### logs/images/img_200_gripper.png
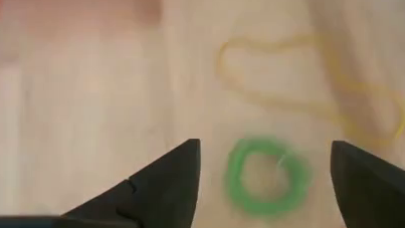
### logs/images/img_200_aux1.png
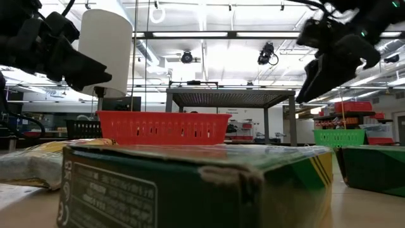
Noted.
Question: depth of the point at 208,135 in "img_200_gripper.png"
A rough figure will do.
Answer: 8 in, roughly.

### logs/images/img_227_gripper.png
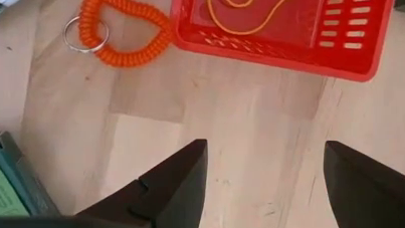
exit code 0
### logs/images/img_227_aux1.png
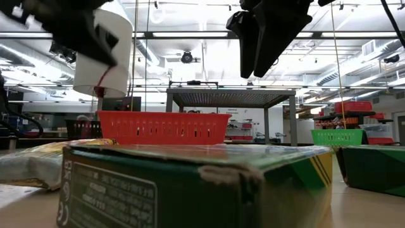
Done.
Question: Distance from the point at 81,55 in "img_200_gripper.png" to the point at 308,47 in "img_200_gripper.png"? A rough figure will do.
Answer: ~6 in

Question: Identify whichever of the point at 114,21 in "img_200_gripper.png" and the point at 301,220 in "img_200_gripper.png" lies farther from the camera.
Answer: The more distant is the point at 114,21 in "img_200_gripper.png".

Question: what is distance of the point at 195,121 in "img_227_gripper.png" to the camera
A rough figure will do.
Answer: I'd say 9 in.

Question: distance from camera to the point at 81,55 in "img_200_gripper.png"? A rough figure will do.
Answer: 9 in.

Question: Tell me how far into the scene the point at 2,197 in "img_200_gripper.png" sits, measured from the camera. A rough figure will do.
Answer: Around 8 in.

